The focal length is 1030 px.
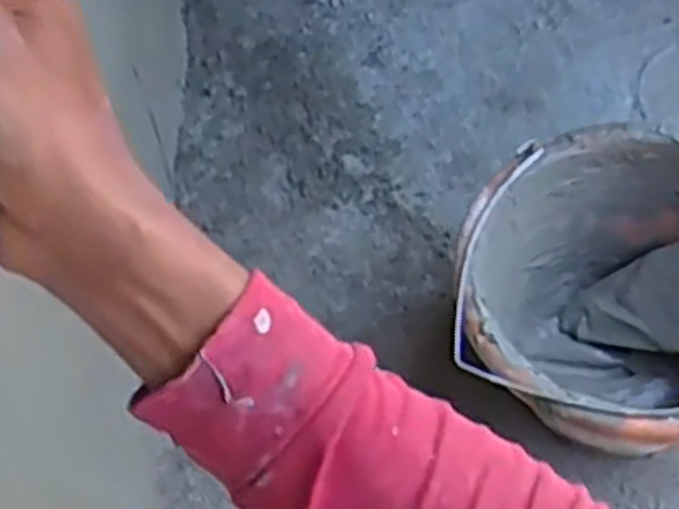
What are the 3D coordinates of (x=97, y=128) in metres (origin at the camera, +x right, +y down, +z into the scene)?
(-0.080, -0.041, 0.341)

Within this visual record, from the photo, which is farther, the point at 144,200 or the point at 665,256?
the point at 665,256

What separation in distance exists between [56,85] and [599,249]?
0.611 metres

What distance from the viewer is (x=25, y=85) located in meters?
0.326

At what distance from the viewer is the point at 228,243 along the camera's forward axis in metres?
0.942

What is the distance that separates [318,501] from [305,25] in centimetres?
79.8

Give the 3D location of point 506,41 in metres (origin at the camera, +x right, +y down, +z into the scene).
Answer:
(0.172, -0.219, 1.054)

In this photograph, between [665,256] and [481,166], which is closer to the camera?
[665,256]

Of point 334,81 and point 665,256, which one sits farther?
point 334,81

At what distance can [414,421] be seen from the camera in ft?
1.216

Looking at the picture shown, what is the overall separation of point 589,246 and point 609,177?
8.3 centimetres

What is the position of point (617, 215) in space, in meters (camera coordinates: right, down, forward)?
(0.226, -0.032, 0.827)

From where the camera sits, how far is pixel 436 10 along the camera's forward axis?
3.585 ft

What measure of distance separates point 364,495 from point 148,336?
0.094m

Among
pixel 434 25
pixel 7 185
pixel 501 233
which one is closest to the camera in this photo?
pixel 7 185

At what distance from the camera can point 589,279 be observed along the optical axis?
86.7cm

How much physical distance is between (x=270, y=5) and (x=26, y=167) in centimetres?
82.3

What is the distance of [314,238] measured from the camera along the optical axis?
0.941 m

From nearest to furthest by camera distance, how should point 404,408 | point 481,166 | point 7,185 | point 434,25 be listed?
point 7,185 → point 404,408 → point 481,166 → point 434,25

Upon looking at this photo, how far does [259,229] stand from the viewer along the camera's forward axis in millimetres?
951

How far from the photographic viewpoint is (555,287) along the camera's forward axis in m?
0.852

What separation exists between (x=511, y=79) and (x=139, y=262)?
2.459ft

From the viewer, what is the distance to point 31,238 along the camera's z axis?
0.344 meters
